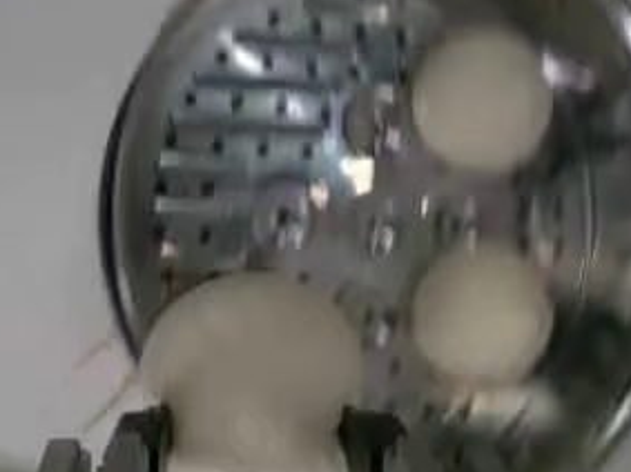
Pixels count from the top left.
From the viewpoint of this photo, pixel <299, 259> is 393 mm away.
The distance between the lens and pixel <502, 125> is 410 mm.
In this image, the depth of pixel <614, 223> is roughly 435 mm.
